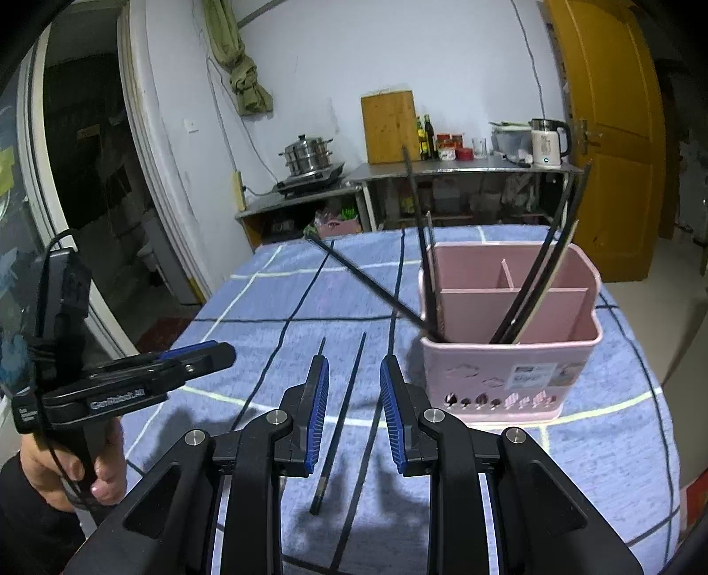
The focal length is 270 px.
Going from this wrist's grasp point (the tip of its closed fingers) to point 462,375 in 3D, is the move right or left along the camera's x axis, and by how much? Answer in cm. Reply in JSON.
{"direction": "right", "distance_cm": 8.4}

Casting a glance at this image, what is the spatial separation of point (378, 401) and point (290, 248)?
1.632 feet

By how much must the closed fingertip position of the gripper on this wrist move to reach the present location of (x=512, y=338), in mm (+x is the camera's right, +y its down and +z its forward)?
(112, -8, 36)

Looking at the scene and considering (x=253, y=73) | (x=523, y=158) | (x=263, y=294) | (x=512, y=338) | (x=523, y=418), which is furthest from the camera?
(x=253, y=73)

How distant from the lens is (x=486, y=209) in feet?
4.46

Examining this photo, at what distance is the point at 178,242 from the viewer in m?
1.20

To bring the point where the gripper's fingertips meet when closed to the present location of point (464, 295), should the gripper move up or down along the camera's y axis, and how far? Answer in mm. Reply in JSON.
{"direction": "up", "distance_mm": 38}

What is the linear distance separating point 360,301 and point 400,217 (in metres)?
1.26

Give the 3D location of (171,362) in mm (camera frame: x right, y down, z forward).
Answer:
(-109, 39, 136)

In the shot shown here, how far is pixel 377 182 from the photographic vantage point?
141.7 centimetres

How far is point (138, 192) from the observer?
212.0 centimetres

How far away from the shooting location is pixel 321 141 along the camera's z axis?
128.4 centimetres

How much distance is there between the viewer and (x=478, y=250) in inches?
8.81

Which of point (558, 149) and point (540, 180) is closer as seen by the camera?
point (558, 149)

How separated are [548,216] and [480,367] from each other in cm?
154.9

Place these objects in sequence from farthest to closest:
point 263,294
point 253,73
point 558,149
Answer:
point 253,73
point 558,149
point 263,294

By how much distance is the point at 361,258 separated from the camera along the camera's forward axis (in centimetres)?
54.6

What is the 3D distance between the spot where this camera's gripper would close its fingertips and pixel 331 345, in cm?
23.4

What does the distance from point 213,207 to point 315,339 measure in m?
1.21

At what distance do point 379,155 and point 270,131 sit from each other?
764 mm

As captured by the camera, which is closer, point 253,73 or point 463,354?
point 463,354

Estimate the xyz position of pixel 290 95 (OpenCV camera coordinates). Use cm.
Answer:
(-38.6, -128.5, 135.3)

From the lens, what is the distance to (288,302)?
0.47 meters

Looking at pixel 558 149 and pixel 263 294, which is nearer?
pixel 263 294

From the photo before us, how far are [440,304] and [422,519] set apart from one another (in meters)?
0.18

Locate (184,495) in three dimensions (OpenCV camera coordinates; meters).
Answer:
(-0.041, 0.049, 0.044)

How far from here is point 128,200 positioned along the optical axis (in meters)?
2.19
